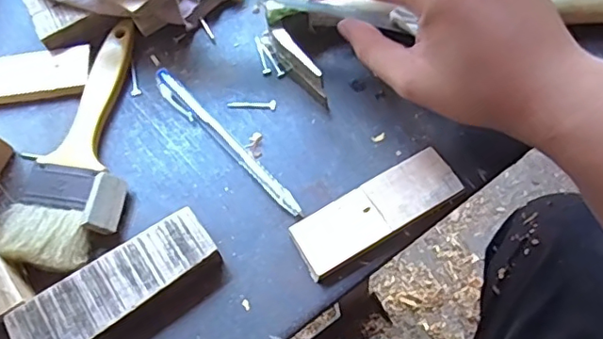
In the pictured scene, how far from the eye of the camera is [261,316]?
0.296m

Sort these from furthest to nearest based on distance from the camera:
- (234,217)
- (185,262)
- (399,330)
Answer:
1. (399,330)
2. (234,217)
3. (185,262)

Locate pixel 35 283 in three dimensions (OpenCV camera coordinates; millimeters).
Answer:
(-153, 66, 318)

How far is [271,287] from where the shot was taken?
0.988ft

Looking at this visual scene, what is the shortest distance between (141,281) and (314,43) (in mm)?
184

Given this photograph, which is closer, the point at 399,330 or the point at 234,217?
the point at 234,217

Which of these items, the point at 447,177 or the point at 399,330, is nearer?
the point at 447,177

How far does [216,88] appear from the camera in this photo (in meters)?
0.359

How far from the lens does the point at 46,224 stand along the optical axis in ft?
1.026

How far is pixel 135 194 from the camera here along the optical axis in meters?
0.331

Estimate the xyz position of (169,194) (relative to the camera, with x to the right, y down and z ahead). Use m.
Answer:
(-0.079, 0.015, 0.330)

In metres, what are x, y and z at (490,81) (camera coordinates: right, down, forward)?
(0.090, -0.042, 0.263)

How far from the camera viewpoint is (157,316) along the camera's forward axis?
299 millimetres

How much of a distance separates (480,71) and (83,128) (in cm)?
23.6

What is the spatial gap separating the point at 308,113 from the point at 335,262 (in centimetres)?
9.9

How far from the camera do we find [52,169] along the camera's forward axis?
332 mm

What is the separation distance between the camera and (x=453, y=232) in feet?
3.468

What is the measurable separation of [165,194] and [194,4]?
0.437ft

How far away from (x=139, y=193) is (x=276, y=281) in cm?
10.0

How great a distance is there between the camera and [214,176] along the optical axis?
1.091 ft

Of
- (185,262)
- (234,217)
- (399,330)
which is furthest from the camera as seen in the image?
(399,330)

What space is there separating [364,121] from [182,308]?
0.153 m

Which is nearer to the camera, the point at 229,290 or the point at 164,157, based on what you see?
the point at 229,290
